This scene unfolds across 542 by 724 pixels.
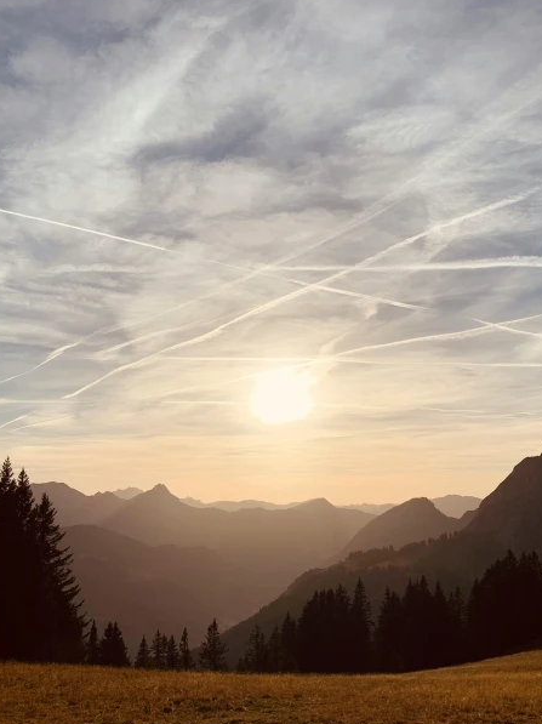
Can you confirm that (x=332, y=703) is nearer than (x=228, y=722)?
No

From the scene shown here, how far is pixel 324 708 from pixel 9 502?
121ft

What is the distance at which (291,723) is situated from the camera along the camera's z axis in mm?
18550

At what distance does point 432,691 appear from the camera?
25525mm

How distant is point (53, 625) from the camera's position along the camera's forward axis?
157ft

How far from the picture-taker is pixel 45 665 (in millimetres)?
32366

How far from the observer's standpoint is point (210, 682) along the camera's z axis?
28.0 meters

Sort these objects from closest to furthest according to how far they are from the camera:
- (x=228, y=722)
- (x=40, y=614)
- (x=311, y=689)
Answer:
(x=228, y=722) → (x=311, y=689) → (x=40, y=614)

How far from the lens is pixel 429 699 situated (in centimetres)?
2300

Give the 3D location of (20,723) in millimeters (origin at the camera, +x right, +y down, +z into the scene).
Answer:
(-8068, 11673, 17935)

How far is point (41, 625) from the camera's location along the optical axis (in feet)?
149

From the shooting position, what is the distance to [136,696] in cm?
2277

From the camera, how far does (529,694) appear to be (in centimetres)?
2318

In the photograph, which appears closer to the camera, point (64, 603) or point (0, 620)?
point (0, 620)

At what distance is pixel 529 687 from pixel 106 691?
1944cm

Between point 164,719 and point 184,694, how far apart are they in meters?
4.94

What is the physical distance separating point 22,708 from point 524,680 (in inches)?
967

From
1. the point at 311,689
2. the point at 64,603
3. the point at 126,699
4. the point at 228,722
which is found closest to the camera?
the point at 228,722

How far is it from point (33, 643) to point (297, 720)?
1346 inches

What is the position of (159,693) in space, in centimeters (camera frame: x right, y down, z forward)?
(-473, 1412, 2361)

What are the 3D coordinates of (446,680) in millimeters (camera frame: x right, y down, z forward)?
(10039, 18272, 31393)

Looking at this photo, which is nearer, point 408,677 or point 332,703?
point 332,703

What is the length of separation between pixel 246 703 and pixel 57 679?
9.92 meters
